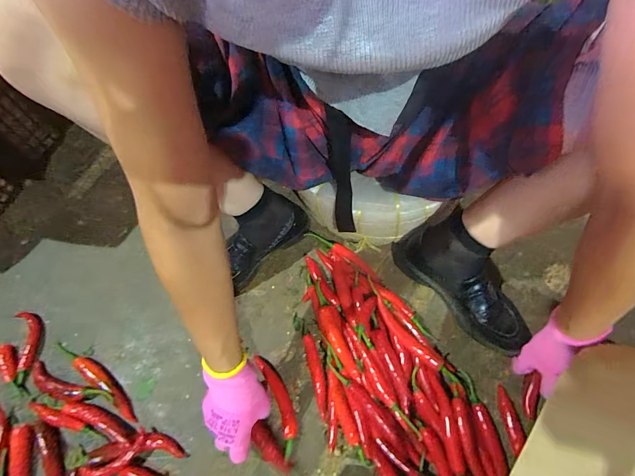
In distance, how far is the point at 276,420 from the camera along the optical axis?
51.1cm

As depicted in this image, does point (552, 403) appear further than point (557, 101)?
Yes

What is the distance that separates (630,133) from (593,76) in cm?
8.7

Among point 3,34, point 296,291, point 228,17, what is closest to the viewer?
point 228,17

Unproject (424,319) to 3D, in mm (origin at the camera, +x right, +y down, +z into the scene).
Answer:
(182, 139, 563)

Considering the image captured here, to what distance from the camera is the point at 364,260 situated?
1.979 feet

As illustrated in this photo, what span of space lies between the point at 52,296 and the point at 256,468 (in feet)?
1.647

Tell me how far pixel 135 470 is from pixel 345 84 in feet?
2.012

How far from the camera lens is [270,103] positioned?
382mm

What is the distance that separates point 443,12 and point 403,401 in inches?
18.20

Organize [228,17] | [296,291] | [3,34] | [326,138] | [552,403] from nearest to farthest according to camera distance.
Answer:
[228,17] → [3,34] → [552,403] → [326,138] → [296,291]

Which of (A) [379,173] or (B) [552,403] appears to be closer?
(B) [552,403]

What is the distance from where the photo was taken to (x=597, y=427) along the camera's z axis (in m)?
0.333

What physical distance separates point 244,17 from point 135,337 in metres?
0.571

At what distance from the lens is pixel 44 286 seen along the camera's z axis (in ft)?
2.136

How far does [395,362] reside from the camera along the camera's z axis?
50.2cm

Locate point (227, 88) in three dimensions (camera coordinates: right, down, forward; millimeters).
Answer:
(-94, -156, 347)

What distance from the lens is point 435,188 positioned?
0.435m

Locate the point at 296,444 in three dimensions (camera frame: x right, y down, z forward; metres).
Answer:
(-0.032, 0.308, 0.494)

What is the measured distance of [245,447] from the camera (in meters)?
0.440

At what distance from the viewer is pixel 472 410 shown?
495mm

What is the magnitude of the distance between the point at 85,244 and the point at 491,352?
2.623ft

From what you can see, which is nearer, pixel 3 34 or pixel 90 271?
pixel 3 34
